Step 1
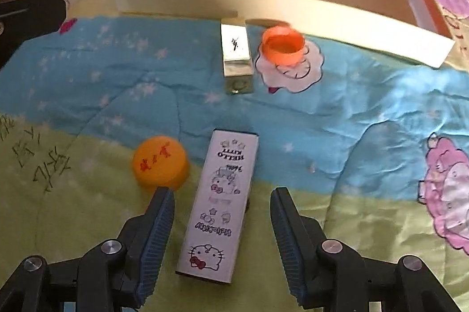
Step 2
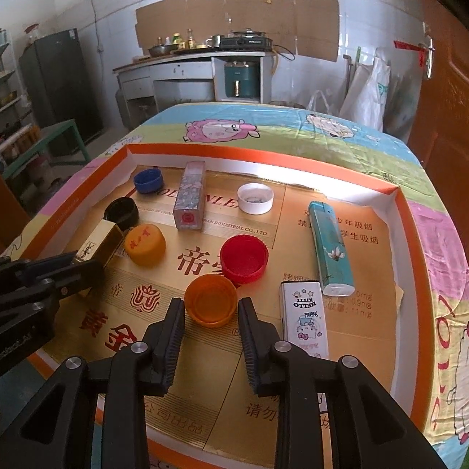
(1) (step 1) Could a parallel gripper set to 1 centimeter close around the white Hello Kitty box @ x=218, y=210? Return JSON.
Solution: {"estimate": false}
